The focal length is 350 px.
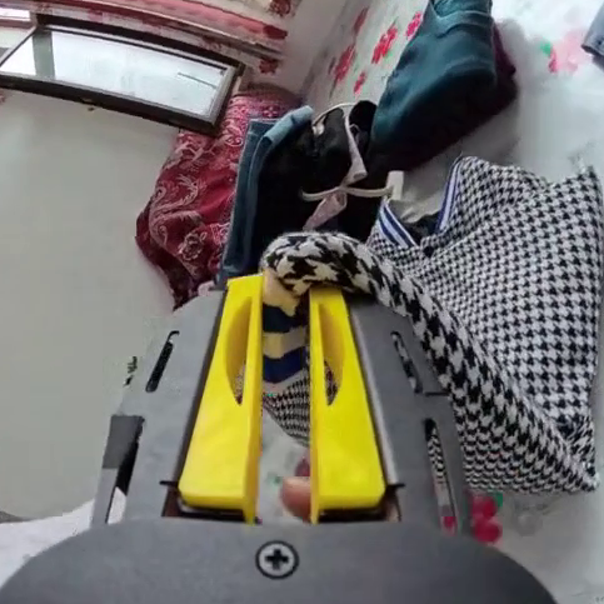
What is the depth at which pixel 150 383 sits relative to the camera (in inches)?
3.12

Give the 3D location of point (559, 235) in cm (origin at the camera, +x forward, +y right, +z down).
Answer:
(25.8, 22.6, -5.5)

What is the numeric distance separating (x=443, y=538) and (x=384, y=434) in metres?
0.026

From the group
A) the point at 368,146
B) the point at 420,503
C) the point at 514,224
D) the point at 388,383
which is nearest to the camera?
the point at 420,503

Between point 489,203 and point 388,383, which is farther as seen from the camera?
point 489,203

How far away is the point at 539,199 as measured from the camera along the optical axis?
0.935 ft

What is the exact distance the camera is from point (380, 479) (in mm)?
64

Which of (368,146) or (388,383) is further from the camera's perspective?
(368,146)

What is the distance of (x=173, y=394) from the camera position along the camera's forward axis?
76 millimetres

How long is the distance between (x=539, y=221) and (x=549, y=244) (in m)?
0.027

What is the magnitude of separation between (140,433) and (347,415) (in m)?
0.045

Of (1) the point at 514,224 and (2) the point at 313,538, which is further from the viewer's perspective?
(1) the point at 514,224

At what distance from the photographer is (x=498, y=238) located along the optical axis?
0.321 meters

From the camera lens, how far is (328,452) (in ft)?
0.223

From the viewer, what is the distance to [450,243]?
1.267 ft

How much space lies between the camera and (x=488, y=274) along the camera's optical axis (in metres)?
0.321

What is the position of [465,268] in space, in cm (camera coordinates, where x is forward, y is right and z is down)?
(35.3, 17.5, -3.5)

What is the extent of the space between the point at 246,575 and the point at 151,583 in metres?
0.015

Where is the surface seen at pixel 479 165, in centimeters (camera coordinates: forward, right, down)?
(34.7, 20.0, -14.8)

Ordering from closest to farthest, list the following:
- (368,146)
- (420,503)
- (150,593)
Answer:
(150,593), (420,503), (368,146)

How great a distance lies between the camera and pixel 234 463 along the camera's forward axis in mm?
65

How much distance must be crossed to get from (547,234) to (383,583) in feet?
1.062
